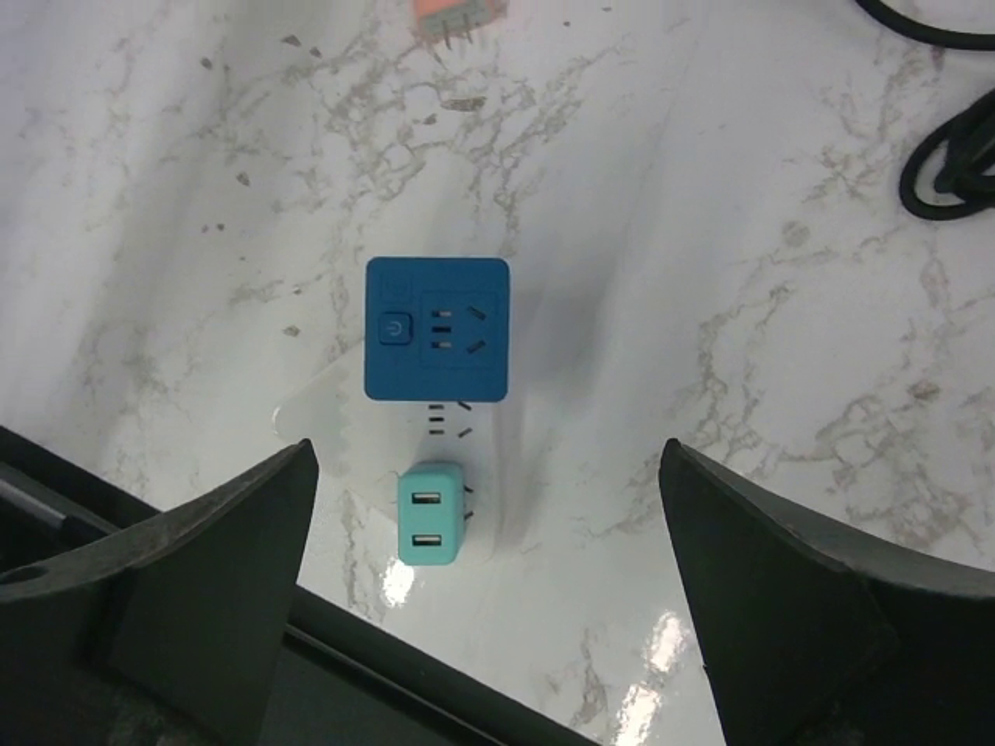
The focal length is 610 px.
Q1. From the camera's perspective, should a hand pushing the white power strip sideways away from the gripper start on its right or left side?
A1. right

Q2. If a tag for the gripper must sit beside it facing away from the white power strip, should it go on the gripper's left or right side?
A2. right

